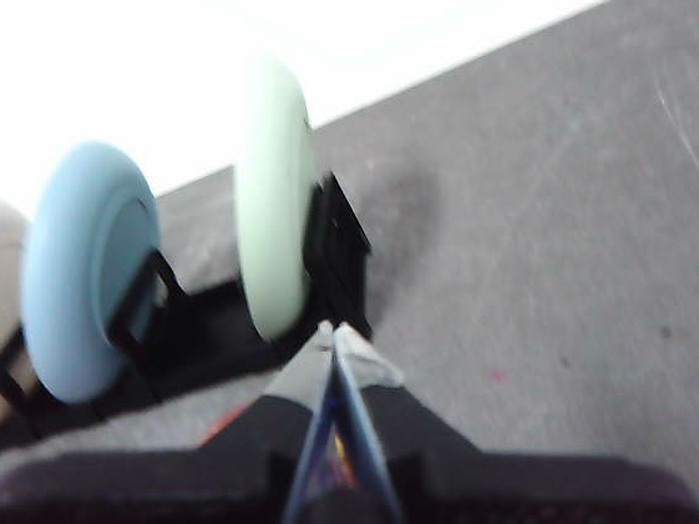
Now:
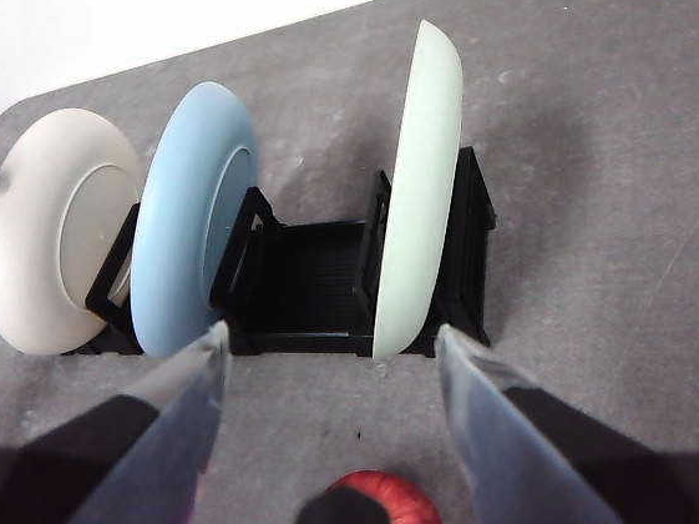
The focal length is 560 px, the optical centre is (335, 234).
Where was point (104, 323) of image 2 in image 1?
[4, 404]
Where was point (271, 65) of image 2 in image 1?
[184, 202]
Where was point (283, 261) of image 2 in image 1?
[188, 324]
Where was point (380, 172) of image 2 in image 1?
hidden
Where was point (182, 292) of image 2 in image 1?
[75, 302]
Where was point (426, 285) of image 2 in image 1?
[281, 223]
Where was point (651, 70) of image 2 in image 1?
[476, 133]
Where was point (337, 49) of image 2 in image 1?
hidden
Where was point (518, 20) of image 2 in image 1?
[380, 130]
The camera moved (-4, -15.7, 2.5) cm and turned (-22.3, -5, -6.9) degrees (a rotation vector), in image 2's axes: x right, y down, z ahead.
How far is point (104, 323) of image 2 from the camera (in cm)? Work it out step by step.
Match in image 1: (4, 404)
Lens distortion: small
Corrected for the turn = (4, 404) rotated by (22.3, 5, 6.9) degrees = (71, 144)
Parallax in y = 144 − 323 = -179 px
Pixels from centre = 144 − 234 = -90 px
Depth = (focal length × move down − pixels from centre × move ahead) / parallax = (560 × (-15.7) − (-90) × 2.5) / (-179) = (-8792 − (-225)) / (-179) = -8567 / (-179) = 47.9 cm
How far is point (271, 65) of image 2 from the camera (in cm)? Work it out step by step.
Match in image 1: (184, 202)
Lens distortion: small
Corrected for the turn = (184, 202) rotated by (22.3, 5, 6.9) degrees = (241, -48)
Parallax in y = -48 − 65 = -113 px
Pixels from centre = -48 − 234 = -282 px
Depth = (focal length × move down − pixels from centre × move ahead) / parallax = (560 × (-15.7) − (-282) × 2.5) / (-113) = (-8792 − (-705)) / (-113) = -8087 / (-113) = 71.6 cm
